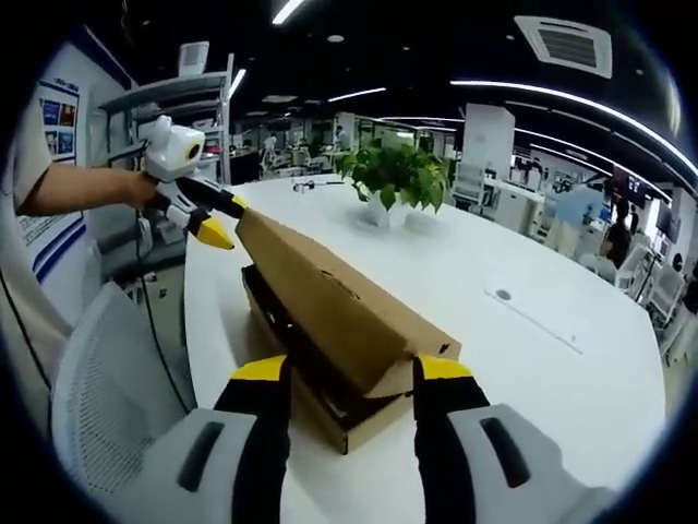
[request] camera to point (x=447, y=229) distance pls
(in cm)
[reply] 79.4 centimeters.
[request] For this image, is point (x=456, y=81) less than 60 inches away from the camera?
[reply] No.
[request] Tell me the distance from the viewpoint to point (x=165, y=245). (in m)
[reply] 1.821 meters.
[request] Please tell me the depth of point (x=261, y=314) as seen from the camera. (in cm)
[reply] 28.2 centimeters.
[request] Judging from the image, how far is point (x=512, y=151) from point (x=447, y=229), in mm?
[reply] 5362 millimeters.
